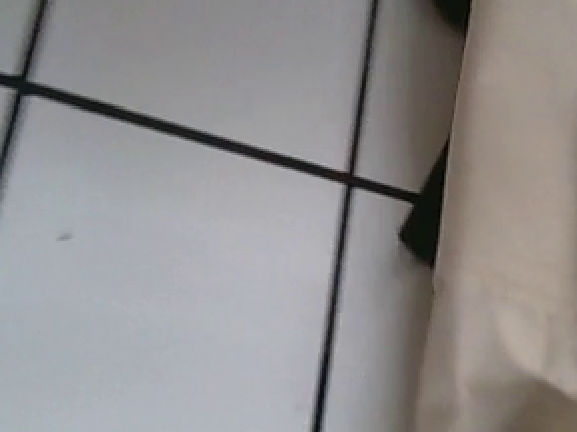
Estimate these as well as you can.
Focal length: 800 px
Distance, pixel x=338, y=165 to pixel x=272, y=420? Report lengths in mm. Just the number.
84
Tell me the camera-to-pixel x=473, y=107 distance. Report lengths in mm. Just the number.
238
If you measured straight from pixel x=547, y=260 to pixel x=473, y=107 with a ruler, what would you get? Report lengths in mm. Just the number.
52
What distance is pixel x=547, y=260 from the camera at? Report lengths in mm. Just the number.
236
